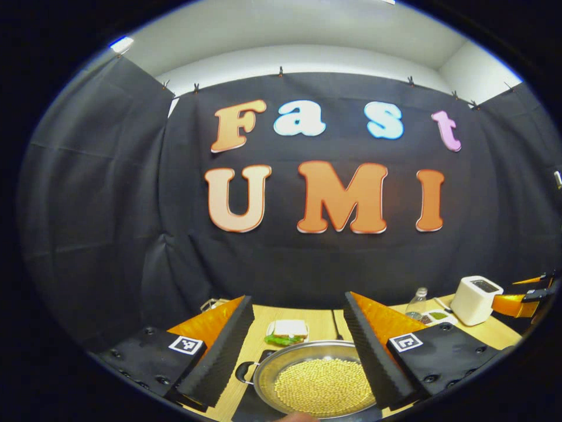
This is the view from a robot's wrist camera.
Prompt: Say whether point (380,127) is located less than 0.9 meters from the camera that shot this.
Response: Yes.

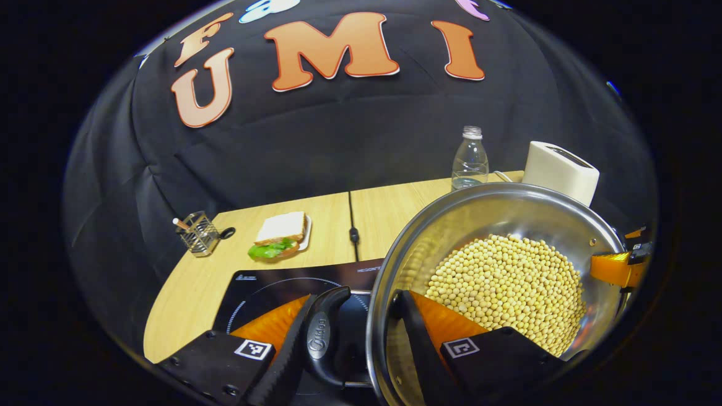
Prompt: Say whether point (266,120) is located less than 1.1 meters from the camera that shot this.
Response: Yes.

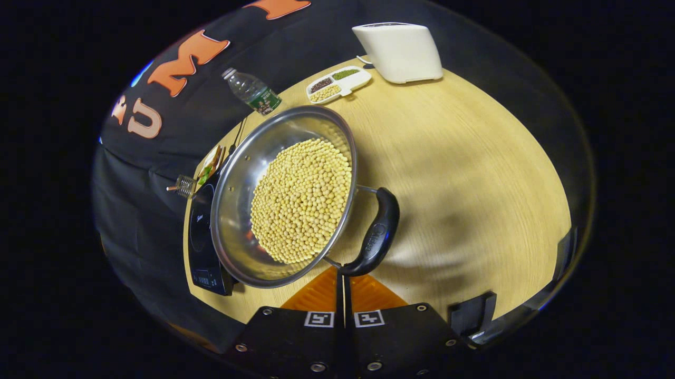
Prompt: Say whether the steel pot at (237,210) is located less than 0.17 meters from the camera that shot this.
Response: No.

